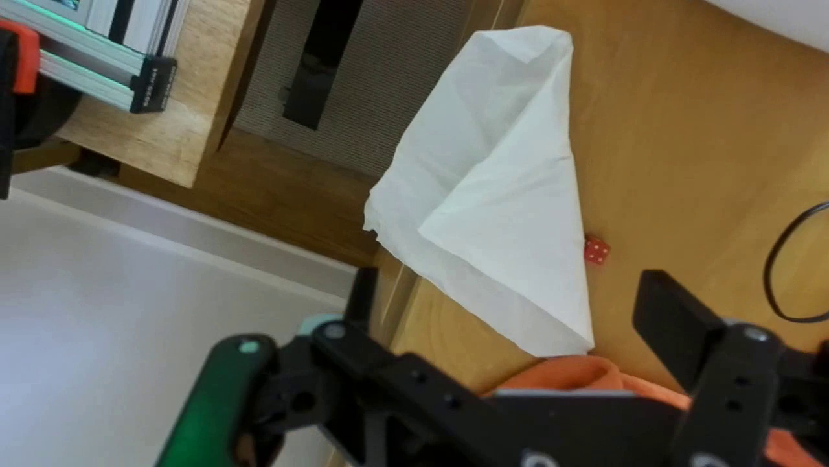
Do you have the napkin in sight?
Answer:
Yes
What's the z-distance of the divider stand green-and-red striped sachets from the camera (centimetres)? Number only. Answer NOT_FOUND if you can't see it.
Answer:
NOT_FOUND
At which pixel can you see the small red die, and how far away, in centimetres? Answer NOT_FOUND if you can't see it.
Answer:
(597, 250), 33.5 cm
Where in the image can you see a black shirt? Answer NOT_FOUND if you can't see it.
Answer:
NOT_FOUND
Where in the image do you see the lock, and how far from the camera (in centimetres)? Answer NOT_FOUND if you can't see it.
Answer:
NOT_FOUND
